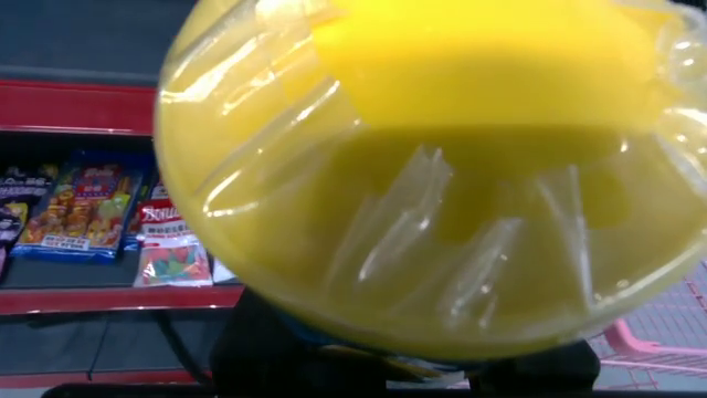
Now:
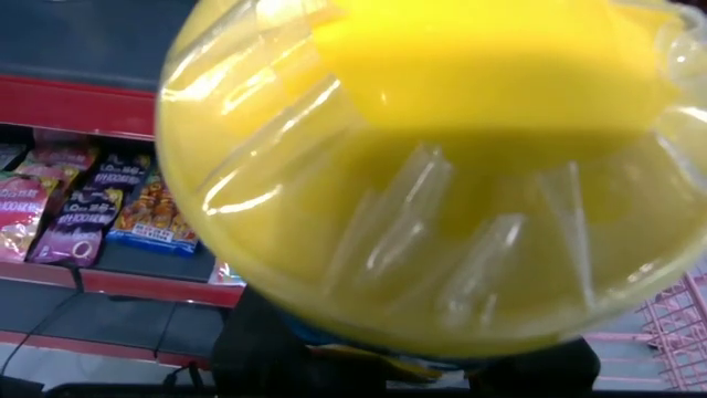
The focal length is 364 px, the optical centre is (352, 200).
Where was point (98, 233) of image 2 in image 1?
[2, 251]
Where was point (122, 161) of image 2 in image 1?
[24, 173]
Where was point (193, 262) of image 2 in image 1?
[114, 267]
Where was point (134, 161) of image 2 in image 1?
[39, 172]
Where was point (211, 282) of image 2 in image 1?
[137, 285]
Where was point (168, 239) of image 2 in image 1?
[84, 247]
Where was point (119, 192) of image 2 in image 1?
[24, 206]
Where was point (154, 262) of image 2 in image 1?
[70, 273]
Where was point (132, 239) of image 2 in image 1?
[41, 252]
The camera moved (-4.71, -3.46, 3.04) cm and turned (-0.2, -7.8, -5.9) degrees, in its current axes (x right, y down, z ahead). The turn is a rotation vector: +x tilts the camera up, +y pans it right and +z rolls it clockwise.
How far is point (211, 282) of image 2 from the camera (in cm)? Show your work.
Match in image 1: (137, 285)
Lens distortion: small
Without the rotation = (137, 285) rotated by (0.2, 7.8, 5.9) degrees = (192, 259)
Parallax in y = 259 - 282 = -23 px
Pixels from centre = 259 - 200 = 59 px
Depth = (focal length × move down - pixels from centre × move ahead) / parallax = (364 × (-3.46) - 59 × 3.04) / (-23) = (-1259.44 - 179.36) / (-23) = -1438.8 / (-23) = 62.6 cm
